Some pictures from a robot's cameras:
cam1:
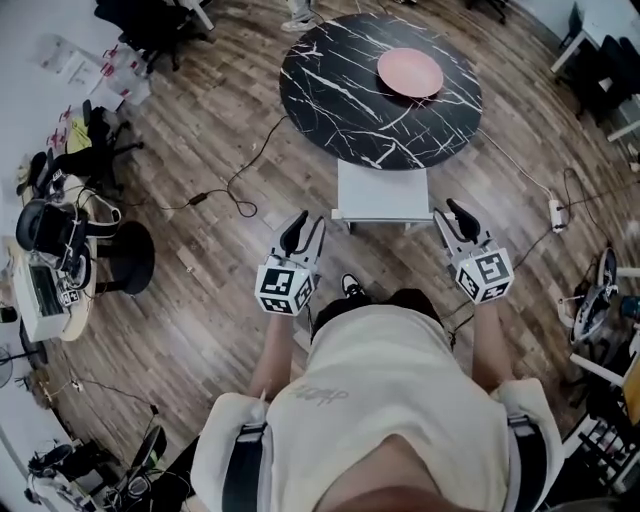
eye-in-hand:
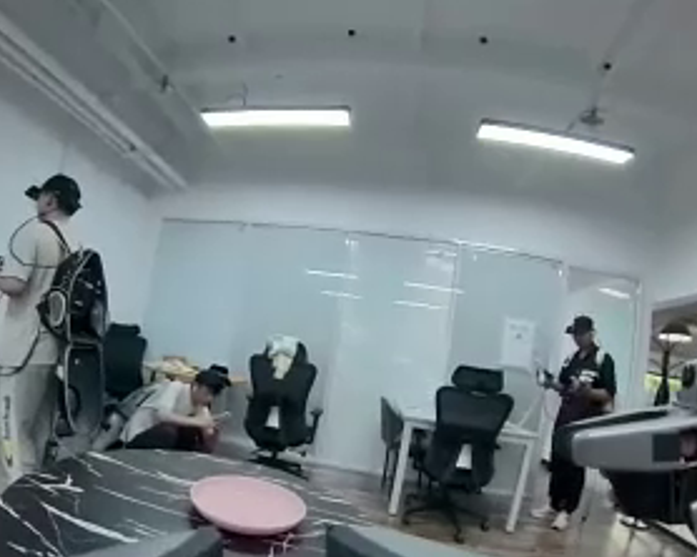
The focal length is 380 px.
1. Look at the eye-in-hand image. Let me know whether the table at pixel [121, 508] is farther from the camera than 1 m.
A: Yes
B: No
B
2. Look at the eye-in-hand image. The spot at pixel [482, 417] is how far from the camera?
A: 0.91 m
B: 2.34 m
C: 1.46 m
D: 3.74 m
B
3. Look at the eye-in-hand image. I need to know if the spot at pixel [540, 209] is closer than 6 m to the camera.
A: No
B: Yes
B
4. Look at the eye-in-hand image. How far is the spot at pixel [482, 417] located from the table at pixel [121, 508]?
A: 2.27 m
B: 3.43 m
A
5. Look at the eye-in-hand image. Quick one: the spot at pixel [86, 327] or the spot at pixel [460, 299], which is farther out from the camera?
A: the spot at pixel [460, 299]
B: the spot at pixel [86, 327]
A
